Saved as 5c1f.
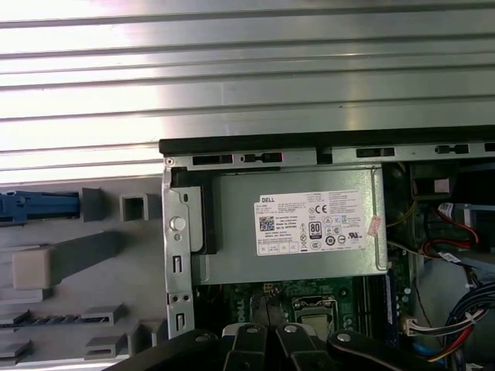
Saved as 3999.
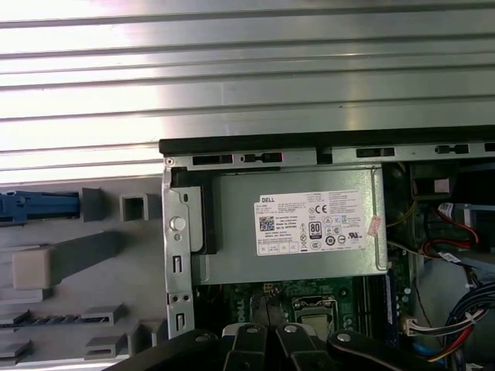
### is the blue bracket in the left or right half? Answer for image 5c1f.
left

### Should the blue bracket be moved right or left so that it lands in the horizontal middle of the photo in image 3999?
right

